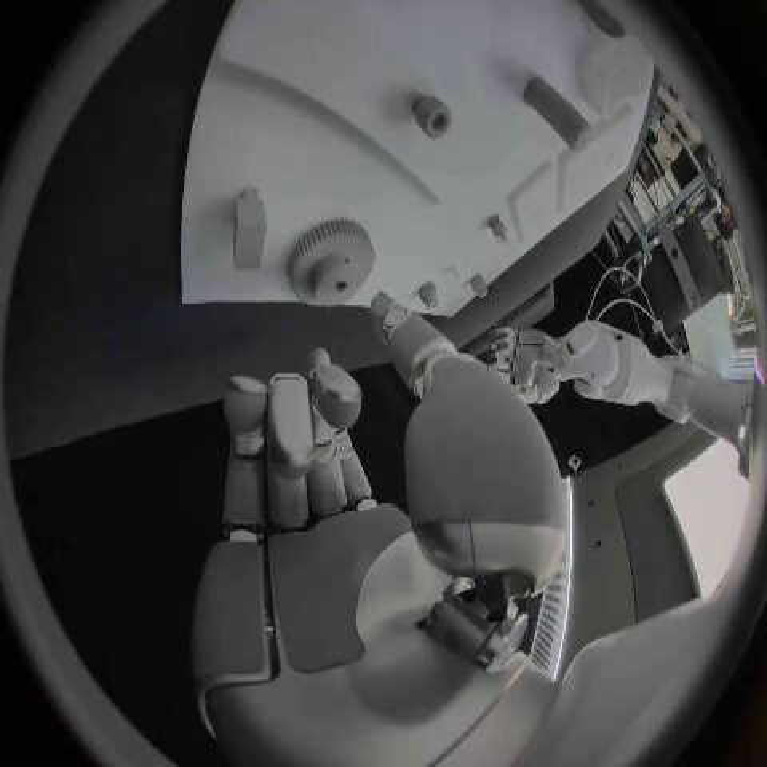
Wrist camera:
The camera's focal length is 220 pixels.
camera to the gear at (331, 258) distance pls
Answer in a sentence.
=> From where the picture was taken, the gear at (331, 258) is about 0.12 metres away.
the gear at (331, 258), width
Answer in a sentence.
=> The real width of the gear at (331, 258) is roughly 0.06 metres.
